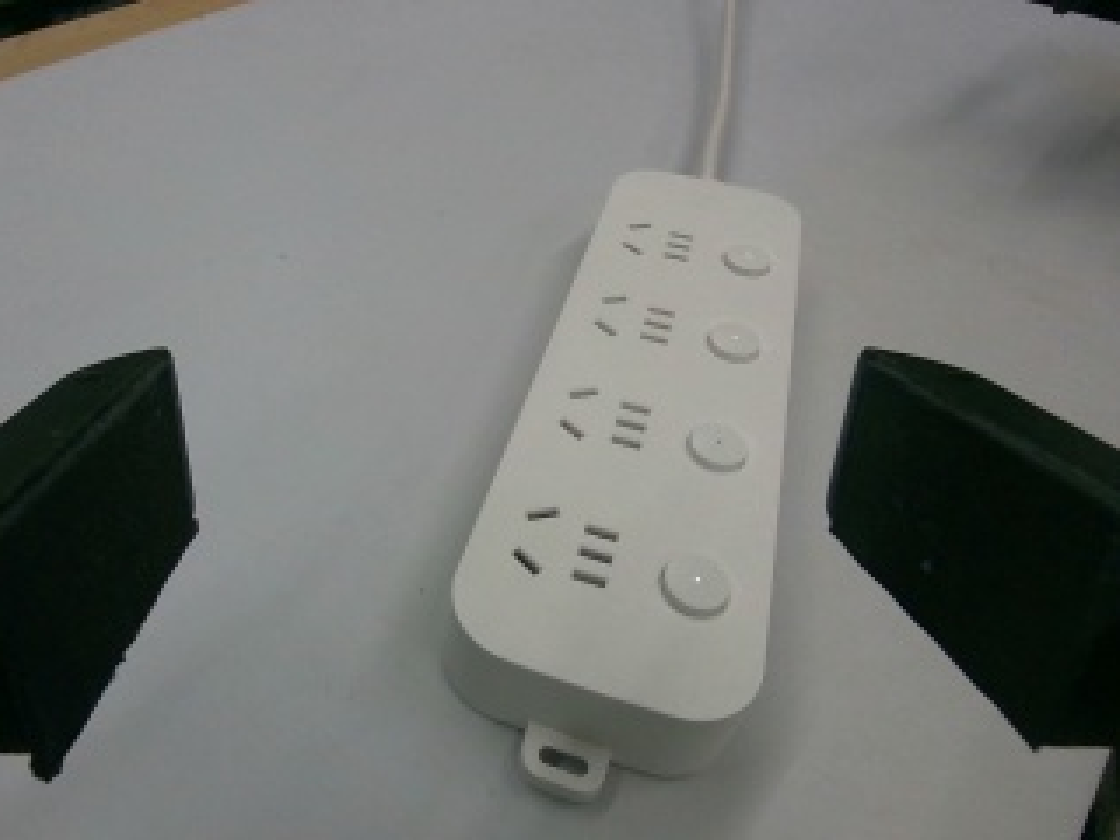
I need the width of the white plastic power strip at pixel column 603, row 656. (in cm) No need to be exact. 7 cm
